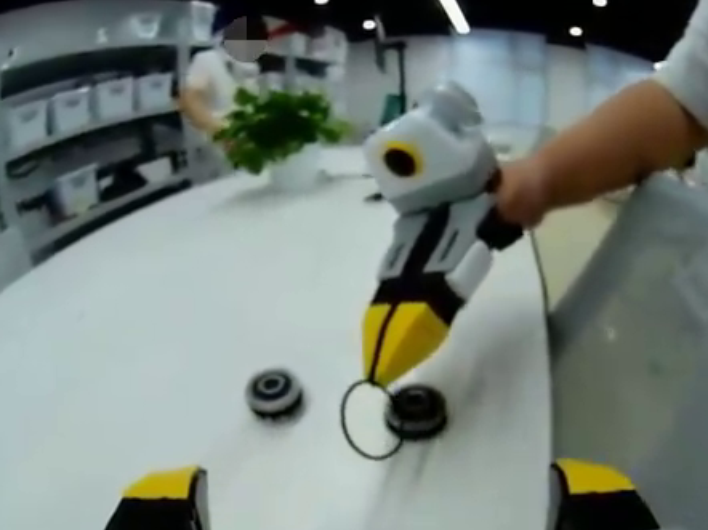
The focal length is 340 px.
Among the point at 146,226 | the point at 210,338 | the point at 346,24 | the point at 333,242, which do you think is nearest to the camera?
the point at 210,338

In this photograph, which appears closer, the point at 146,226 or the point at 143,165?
the point at 146,226

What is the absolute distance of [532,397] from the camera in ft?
0.719

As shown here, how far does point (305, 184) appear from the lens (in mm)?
917

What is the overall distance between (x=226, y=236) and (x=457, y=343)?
48.3cm

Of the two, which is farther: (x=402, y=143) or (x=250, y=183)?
(x=250, y=183)

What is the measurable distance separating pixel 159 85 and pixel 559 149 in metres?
2.511

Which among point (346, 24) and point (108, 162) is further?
point (346, 24)

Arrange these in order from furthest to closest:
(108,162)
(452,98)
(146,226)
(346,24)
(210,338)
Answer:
(346,24), (108,162), (146,226), (210,338), (452,98)

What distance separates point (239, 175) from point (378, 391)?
1.321m

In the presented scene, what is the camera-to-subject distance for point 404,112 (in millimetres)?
2015

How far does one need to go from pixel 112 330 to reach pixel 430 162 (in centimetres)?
40.0

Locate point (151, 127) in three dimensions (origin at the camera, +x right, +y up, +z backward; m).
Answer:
(-1.685, 1.209, -2.330)

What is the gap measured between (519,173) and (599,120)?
0.111m

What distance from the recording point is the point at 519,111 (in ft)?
13.700

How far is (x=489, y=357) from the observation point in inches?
10.52

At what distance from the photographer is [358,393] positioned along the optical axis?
0.243 metres

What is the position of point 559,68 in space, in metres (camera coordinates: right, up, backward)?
(2.840, 2.982, -3.656)

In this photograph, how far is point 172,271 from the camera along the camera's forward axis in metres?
0.488

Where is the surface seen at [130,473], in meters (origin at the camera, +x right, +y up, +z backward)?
(-0.165, -0.140, -0.171)

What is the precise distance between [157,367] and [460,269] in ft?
0.928

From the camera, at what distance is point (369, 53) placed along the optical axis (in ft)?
15.055

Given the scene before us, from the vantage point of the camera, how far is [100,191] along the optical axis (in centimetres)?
183.4
